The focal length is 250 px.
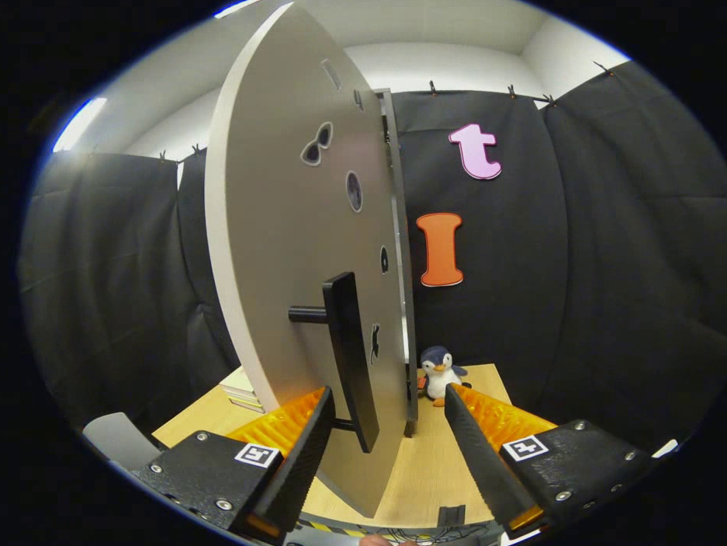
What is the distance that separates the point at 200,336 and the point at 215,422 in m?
0.61

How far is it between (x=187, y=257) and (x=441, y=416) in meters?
1.38

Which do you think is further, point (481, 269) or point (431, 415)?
point (481, 269)

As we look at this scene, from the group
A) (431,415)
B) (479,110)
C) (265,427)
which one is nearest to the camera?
(265,427)

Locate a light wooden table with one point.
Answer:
(419, 477)

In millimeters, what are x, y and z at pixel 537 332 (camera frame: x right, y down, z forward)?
(715, 275, 849)

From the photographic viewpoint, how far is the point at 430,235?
90.6 cm

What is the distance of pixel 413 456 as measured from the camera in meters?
0.45

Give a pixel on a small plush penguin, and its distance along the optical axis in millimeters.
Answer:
(439, 373), 646 millimeters

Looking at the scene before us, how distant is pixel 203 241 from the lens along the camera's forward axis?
43.10 inches

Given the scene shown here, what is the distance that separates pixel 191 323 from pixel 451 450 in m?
1.27

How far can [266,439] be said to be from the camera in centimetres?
8.0

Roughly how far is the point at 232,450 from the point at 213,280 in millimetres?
1261

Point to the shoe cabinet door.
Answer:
(287,227)

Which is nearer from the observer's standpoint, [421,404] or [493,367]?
[421,404]

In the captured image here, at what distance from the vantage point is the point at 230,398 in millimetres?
700

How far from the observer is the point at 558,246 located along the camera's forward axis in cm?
78.4

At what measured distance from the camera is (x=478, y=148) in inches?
31.83

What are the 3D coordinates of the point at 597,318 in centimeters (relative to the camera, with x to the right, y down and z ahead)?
(93.4, 19.6, 68.0)

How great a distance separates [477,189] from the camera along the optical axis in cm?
84.0
